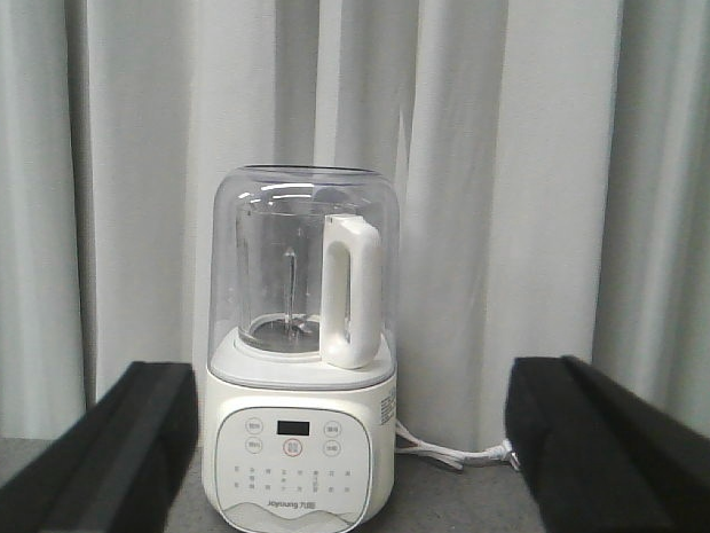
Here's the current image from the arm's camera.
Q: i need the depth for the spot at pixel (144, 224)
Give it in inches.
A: about 27.5 inches
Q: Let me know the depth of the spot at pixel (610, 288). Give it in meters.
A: about 0.716 meters
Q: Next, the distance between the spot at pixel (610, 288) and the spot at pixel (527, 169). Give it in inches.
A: about 7.2 inches
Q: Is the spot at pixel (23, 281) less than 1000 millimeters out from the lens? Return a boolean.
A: true
